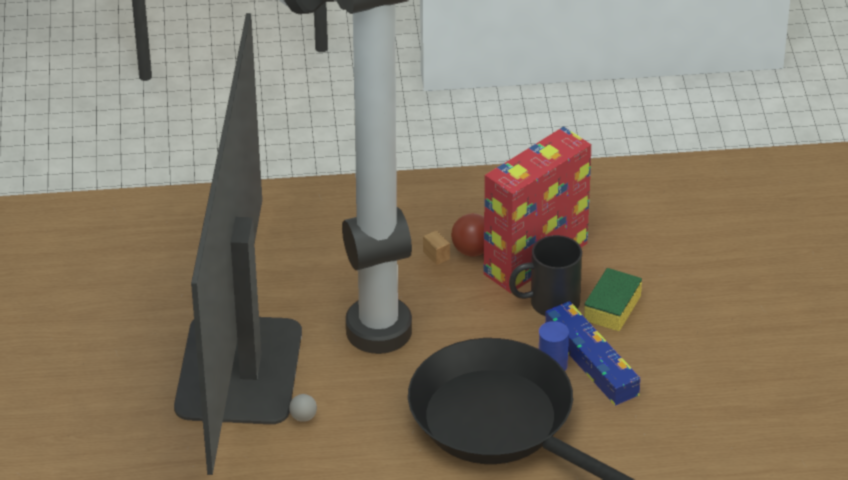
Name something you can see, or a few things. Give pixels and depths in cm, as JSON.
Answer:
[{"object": "box", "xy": [535, 203], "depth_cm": 419.4}, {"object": "block", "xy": [436, 247], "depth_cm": 430.0}]

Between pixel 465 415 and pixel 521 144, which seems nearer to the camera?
pixel 465 415

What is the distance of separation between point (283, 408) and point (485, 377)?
303mm

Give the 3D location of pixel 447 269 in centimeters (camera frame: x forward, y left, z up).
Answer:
(431.4, -3.6, -4.5)

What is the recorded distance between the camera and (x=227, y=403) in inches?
160.83

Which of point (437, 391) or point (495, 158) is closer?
point (437, 391)

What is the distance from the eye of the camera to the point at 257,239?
4369mm

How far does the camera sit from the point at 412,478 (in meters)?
3.984

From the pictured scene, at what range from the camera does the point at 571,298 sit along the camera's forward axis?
4.214 metres

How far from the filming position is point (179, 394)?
410.0 centimetres

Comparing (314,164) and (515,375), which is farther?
(314,164)

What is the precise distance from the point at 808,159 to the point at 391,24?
0.989m

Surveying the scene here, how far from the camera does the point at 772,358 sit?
416.2cm

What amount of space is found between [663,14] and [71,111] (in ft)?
4.073

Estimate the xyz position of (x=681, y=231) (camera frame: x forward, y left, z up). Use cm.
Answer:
(437.7, -40.3, 1.3)

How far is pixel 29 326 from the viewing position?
4.225m

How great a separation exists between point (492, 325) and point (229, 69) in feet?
6.003

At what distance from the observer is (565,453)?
3953mm
